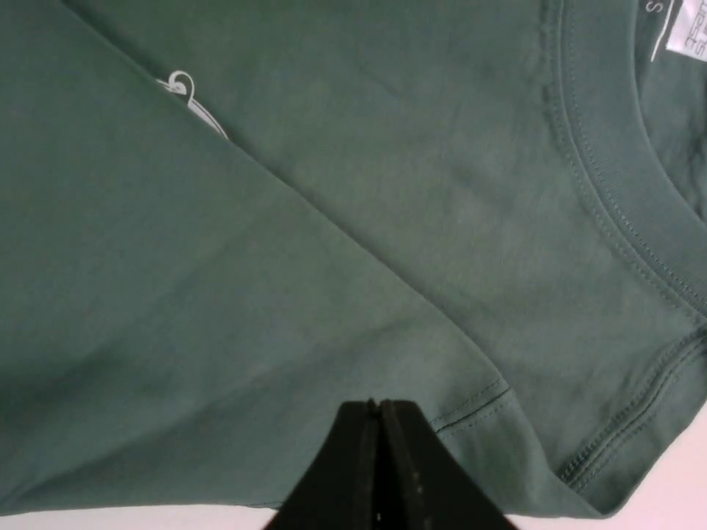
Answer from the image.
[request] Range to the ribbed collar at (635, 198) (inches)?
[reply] 8.9
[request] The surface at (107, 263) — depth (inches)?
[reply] 9.0
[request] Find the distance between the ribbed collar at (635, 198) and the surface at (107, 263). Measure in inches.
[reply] 7.1
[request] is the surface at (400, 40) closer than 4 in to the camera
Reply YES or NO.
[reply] NO
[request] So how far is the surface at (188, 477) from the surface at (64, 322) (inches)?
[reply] 2.7
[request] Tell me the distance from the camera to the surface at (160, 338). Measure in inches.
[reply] 9.1
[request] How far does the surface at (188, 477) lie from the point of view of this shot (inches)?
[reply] 9.4
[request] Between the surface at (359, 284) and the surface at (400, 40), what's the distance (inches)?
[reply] 3.2
